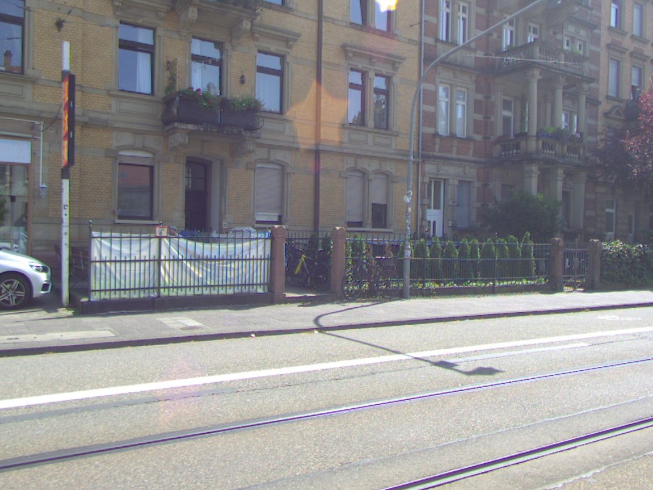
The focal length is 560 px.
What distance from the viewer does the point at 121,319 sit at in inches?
349

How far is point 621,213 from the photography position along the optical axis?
32.0 meters

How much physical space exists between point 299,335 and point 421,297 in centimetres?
572

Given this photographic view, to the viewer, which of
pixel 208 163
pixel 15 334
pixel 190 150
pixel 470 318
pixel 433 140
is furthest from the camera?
pixel 433 140

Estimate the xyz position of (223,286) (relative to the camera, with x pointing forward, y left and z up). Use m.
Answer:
(11.55, 2.16, -0.84)

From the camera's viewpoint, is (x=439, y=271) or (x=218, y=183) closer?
(x=439, y=271)

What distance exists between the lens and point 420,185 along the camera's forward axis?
913 inches

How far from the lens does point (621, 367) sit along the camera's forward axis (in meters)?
7.06

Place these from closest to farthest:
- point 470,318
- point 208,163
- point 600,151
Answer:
point 470,318
point 208,163
point 600,151

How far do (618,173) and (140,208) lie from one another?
20182 mm

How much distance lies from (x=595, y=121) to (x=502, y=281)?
17711 millimetres

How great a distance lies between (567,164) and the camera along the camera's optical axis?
25.5 meters

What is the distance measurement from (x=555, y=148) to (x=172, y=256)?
63.7 ft

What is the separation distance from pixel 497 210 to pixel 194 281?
13.9m

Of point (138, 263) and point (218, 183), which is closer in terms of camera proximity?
point (138, 263)

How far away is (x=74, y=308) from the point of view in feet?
32.3

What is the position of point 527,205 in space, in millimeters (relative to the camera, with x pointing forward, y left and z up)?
(21334, -7310, 1400)

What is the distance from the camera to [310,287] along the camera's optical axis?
13.2 m

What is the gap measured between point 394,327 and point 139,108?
1080 centimetres

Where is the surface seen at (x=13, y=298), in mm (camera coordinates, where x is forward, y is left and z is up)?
(9820, 5777, -956)

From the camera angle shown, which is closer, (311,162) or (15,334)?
(15,334)

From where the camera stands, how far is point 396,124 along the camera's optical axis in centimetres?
2213

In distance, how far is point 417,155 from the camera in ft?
73.9
